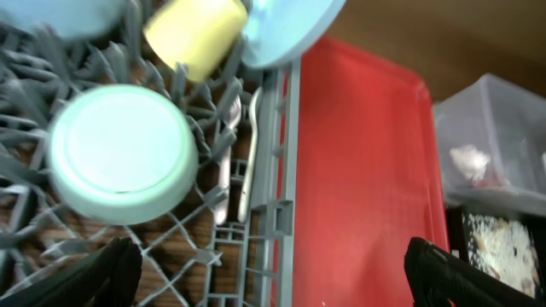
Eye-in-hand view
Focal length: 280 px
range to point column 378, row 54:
0.503 m.
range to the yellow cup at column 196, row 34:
0.256 m.
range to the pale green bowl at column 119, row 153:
0.200 m.
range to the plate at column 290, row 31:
0.276 m.
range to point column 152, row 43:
0.259 m.
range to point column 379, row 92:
0.470 m.
